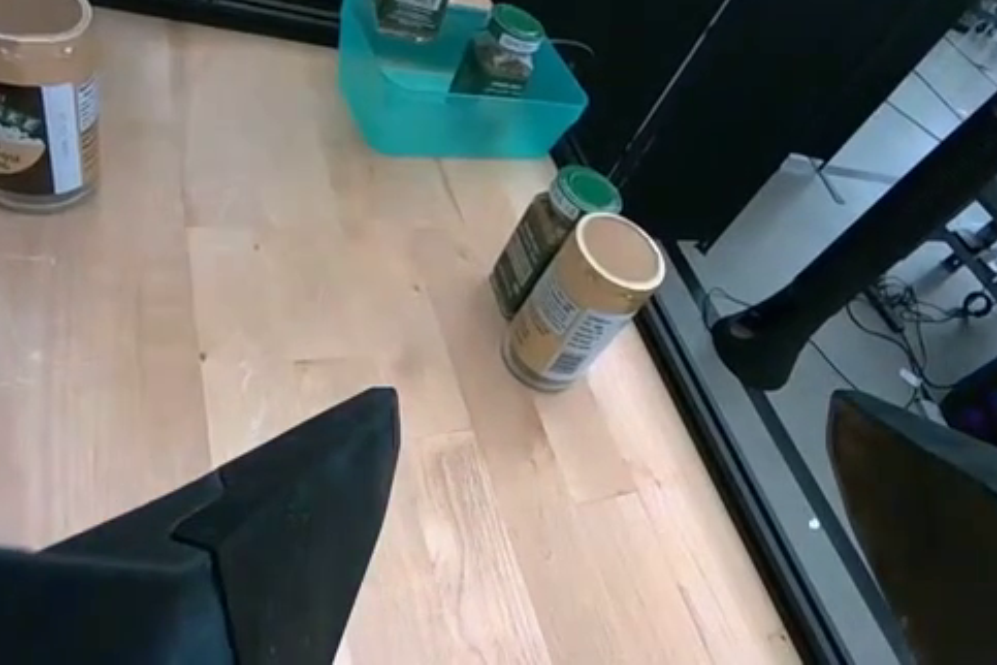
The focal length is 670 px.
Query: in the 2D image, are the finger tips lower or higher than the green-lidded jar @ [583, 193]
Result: The finger tips are lower in the 2D image.
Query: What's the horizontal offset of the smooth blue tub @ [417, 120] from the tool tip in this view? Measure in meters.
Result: For the smooth blue tub @ [417, 120]: 0.110 m left.
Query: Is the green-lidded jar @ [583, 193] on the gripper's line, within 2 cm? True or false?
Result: false
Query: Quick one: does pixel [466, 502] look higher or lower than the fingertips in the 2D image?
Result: In the 2D image, pixel [466, 502] appears lower than the fingertips.
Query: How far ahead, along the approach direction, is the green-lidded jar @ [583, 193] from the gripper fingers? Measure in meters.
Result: 0.309 m more.
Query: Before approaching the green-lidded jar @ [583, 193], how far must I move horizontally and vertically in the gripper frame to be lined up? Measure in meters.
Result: To center the green-lidded jar @ [583, 193] on the tool axis, the gripper moves 0.010 m right and 0.029 m down.
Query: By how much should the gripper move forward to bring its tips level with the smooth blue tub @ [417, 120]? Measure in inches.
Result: 16.5 in ahead.
